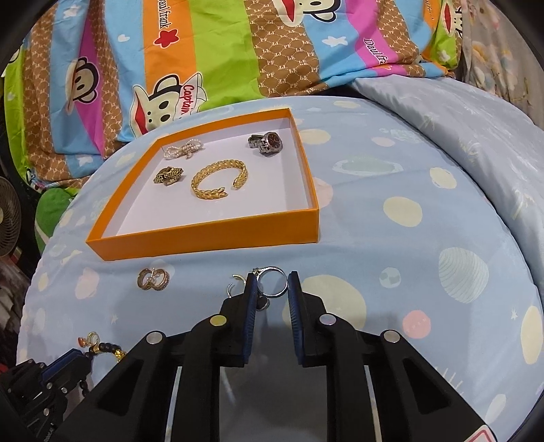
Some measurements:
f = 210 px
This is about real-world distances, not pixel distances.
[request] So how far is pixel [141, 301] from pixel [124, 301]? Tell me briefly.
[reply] approx 2.1 cm
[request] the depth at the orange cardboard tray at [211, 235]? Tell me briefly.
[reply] Depth: 13.2 cm.
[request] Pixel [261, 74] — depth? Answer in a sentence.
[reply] The camera is 38.5 cm from pixel [261, 74].
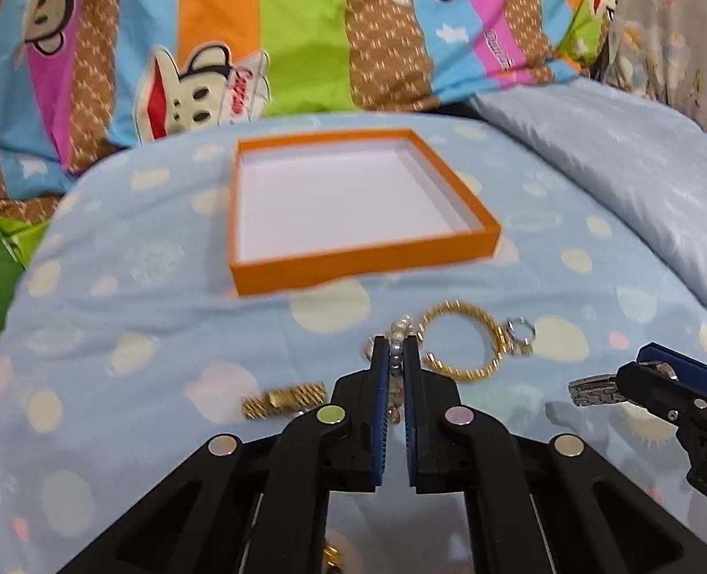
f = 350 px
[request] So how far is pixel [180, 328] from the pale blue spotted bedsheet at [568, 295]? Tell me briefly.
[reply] approx 29.5 cm
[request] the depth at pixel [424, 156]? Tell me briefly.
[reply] Depth: 36.7 cm.
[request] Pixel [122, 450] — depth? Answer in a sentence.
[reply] The camera is 16.0 cm from pixel [122, 450].
